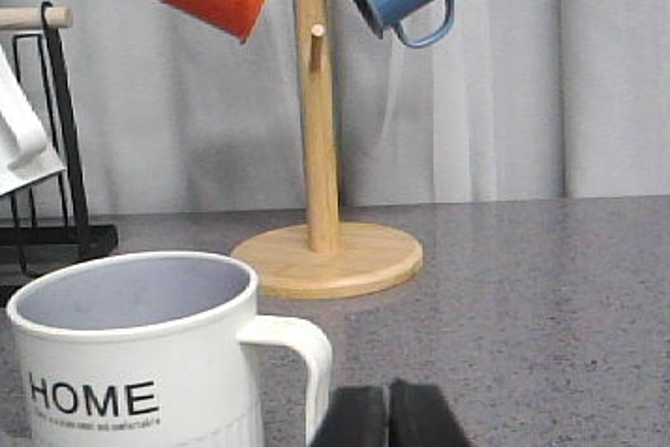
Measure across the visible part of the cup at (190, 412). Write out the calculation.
Physical size ≈ 9.3 cm
Edges: (37, 443), (327, 386)
Size in pixels = √((327 - 37)² + (443 - 386)²) = 296 px
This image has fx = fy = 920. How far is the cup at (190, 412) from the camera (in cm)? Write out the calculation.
Distance = focal length × physical size / size in pixels = 920 × 9.3 / 296 = 28.9 cm
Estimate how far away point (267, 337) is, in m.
0.30
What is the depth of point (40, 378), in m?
0.28
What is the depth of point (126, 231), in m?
0.73
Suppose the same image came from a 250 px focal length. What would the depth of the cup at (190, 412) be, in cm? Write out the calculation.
Distance = focal length × physical size / size in pixels = 250 × 9.3 / 296 = 7.9 cm
